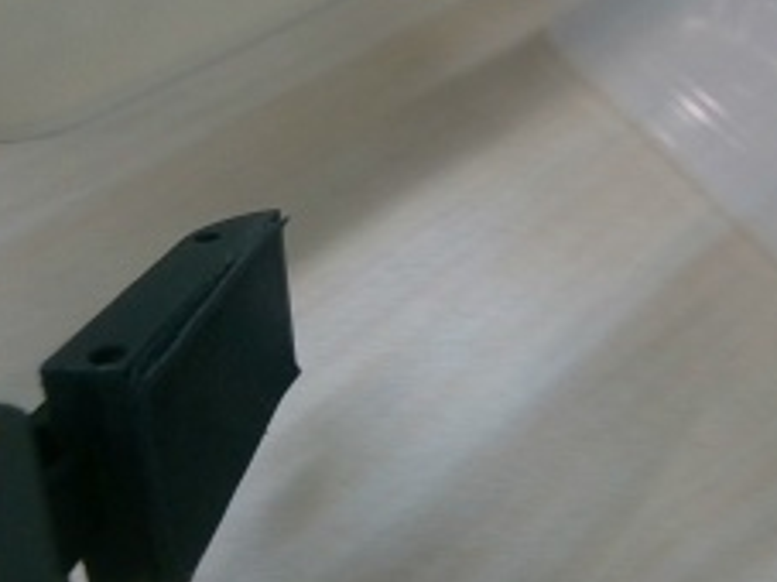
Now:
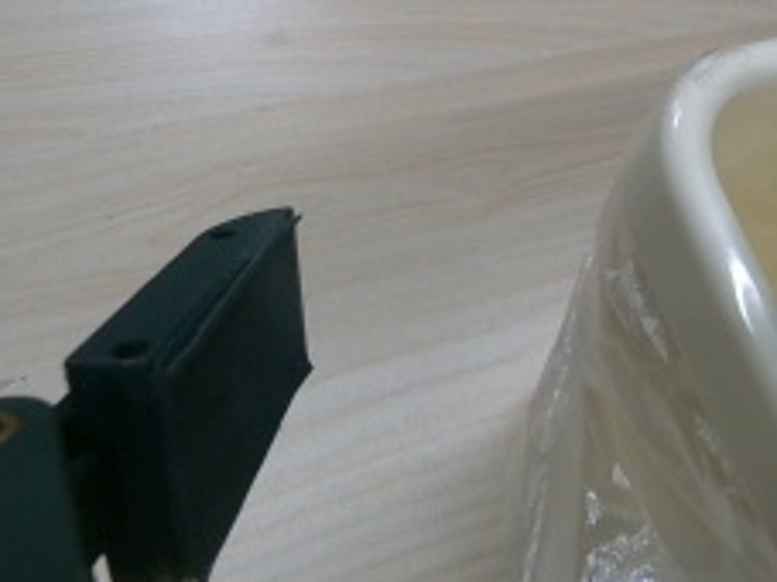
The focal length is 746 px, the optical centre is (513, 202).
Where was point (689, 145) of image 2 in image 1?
moved
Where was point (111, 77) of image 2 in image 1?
out of view
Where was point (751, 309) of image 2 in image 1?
moved
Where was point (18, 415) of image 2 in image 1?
on the gripper
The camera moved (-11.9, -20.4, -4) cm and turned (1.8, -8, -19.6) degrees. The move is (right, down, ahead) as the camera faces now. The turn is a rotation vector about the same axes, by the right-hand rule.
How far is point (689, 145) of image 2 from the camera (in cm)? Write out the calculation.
Same point in image 1: it moved, so can't triangulate
Estimated depth ≈ 11.3 cm
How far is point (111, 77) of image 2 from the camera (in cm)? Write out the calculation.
Same point in image 1: out of view, so can't triangulate
Estimated depth ≈ 28.7 cm
